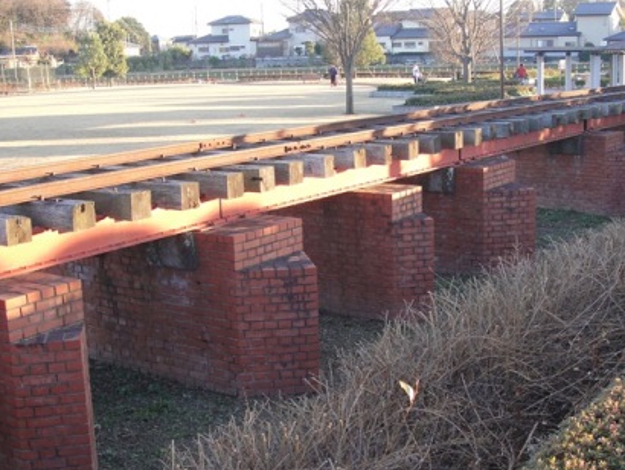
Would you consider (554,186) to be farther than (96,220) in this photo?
Yes

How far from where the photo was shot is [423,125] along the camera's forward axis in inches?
402

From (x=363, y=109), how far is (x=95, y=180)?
23.5 meters

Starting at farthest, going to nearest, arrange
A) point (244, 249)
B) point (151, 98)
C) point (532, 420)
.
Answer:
point (151, 98) > point (244, 249) > point (532, 420)

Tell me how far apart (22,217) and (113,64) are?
5913 centimetres

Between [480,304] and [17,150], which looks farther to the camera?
[17,150]

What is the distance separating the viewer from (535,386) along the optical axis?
4.71m

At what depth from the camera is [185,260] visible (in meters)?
6.74

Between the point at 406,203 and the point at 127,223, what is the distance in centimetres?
328

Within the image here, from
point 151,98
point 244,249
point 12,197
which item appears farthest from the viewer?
point 151,98

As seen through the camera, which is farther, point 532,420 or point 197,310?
point 197,310

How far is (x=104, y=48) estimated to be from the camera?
6113cm

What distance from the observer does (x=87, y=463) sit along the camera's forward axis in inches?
207

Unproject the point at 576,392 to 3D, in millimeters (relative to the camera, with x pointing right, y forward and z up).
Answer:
(1349, 4722, -805)

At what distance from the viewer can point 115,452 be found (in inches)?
233

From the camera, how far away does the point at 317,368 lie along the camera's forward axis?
6.96 metres

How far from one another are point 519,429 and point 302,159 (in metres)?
3.67

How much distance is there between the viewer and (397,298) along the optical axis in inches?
334

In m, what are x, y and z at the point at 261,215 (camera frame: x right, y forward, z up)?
(-0.39, 7.25, 0.15)

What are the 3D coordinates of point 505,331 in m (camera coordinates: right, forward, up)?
(1.02, 4.92, -0.51)

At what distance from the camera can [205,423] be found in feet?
20.8

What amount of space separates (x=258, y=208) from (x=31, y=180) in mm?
1733

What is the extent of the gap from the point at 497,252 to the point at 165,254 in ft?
14.8
